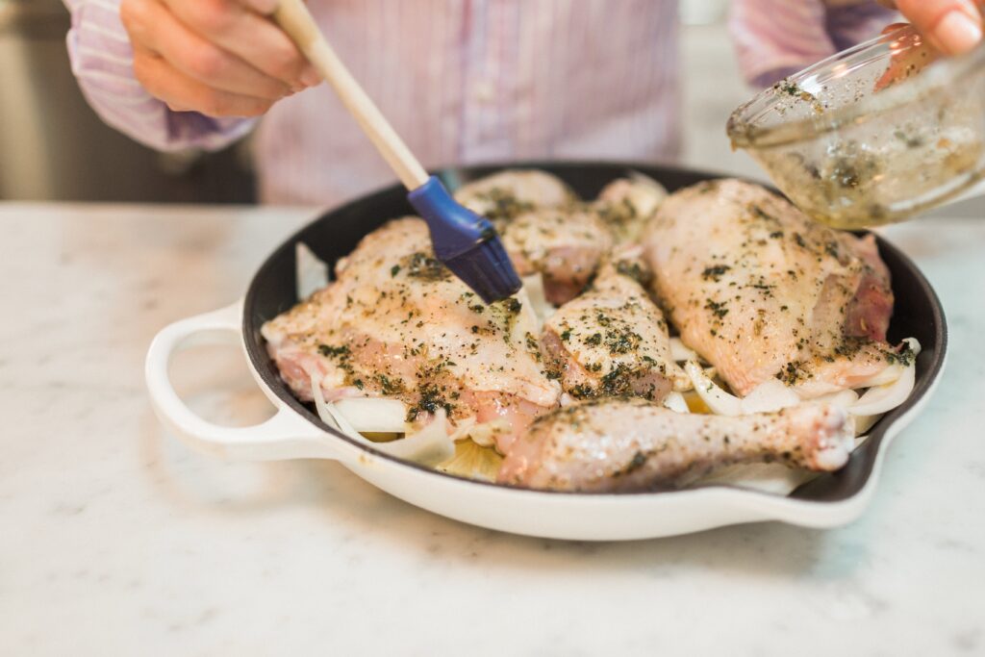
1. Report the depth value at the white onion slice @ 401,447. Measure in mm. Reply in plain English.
476 millimeters, roughly.
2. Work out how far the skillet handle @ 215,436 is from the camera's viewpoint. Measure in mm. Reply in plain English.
Close to 455 millimeters.
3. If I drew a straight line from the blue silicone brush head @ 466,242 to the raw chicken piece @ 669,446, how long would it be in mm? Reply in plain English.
roughly 109 millimeters
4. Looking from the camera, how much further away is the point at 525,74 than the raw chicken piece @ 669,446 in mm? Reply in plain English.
Looks like 238 millimeters.
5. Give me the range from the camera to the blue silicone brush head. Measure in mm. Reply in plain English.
Depth: 484 millimeters.
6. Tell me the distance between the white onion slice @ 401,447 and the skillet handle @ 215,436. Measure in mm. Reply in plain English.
Just about 67 millimeters.
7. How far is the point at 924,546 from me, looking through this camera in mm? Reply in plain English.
Roughly 455 millimeters from the viewpoint.
